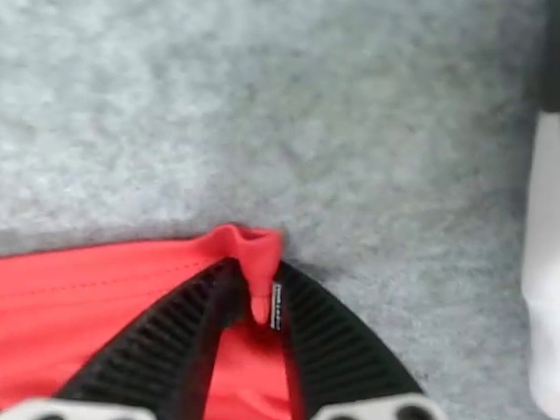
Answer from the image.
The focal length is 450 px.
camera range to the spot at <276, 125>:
92 millimeters.
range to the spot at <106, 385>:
82 millimeters.
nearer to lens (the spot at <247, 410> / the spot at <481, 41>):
The spot at <481, 41>.
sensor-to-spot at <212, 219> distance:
105 millimeters.
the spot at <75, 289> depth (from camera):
112 millimeters.
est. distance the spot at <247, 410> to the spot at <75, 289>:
63 millimeters.
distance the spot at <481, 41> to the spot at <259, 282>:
70 millimeters.
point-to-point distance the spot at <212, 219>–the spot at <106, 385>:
41 millimeters.
